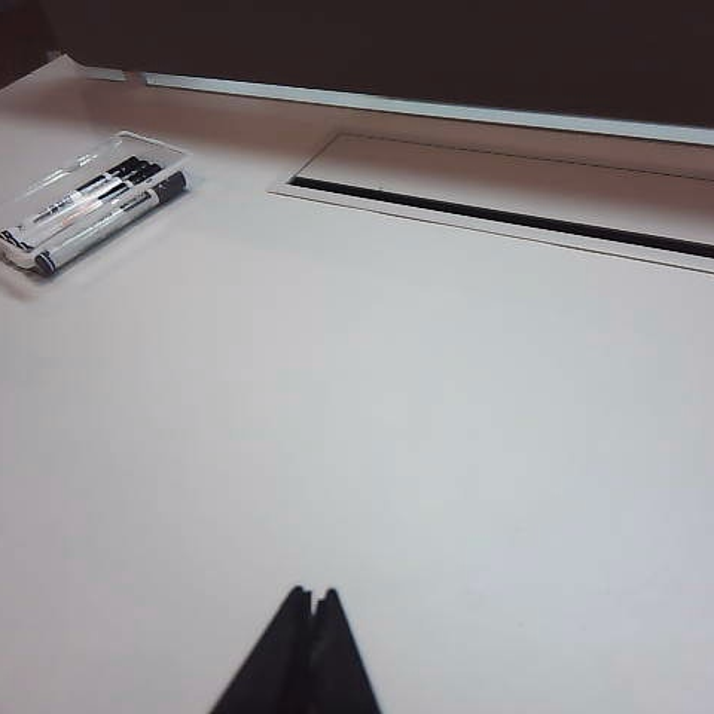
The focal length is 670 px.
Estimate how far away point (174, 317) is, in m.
0.475
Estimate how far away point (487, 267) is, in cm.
46.8
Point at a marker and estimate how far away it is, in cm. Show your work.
Position in the image: (155, 197)
Edge pixels: (36, 269), (183, 177)
Apparent span = sqrt((183 - 36)^2 + (269 - 177)^2) = 173 px
Real span ≈ 14.6 cm
Distance from the camera = focal length * real span / apparent span = 670 * 14.6 / 173 = 56.5 cm
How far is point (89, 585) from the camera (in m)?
0.329
